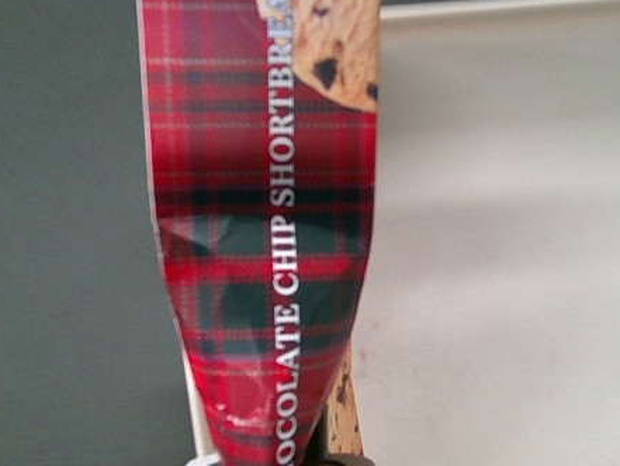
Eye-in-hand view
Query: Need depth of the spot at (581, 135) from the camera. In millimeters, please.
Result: ~236 mm
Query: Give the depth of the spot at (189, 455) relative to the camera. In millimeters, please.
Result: ~237 mm
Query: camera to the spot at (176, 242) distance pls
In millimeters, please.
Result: ~91 mm
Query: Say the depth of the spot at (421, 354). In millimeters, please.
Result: ~240 mm
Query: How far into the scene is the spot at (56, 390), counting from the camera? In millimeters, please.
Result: ~233 mm
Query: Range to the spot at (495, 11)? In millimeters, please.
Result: ~230 mm
